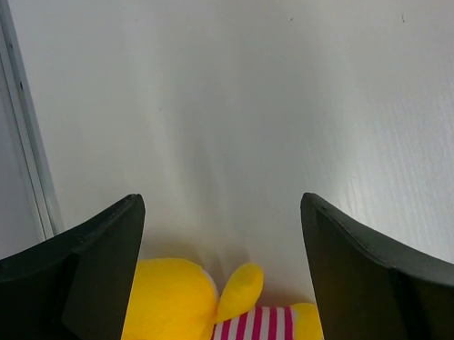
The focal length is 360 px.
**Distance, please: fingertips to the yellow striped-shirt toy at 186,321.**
~149 millimeters

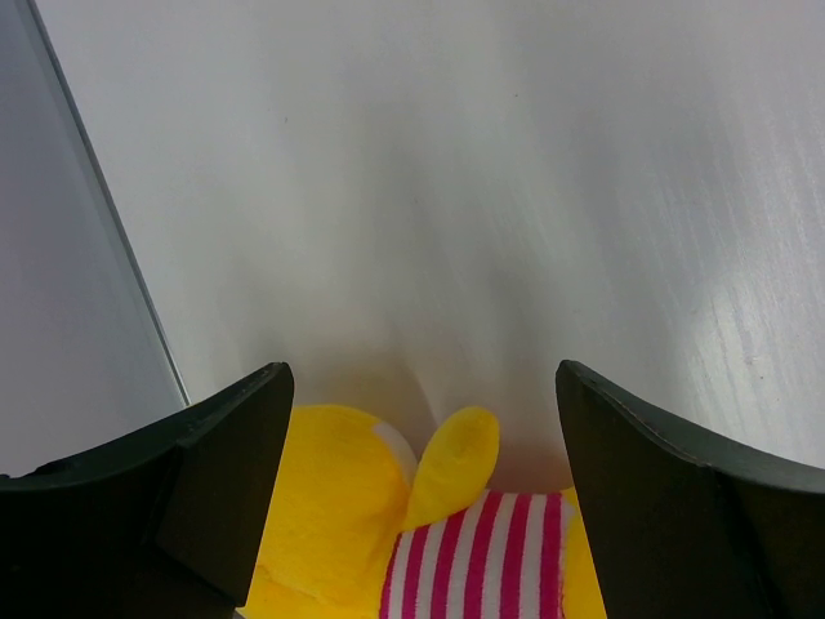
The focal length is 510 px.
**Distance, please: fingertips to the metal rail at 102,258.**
~312 millimeters

